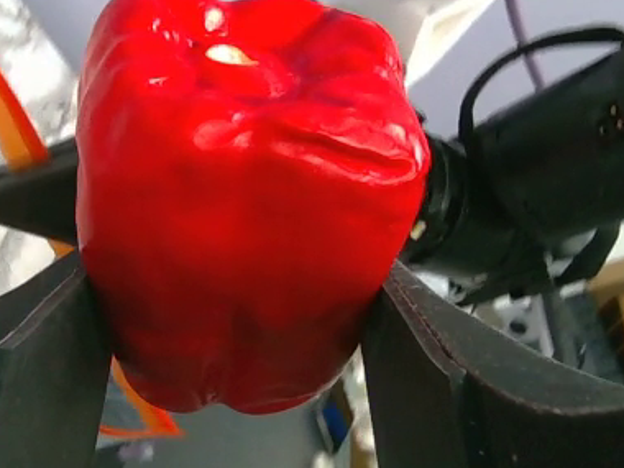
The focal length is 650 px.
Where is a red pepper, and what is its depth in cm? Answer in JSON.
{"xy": [252, 140], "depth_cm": 10.2}
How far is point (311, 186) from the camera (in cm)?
10.4
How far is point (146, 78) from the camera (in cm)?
10.7
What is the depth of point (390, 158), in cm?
10.5
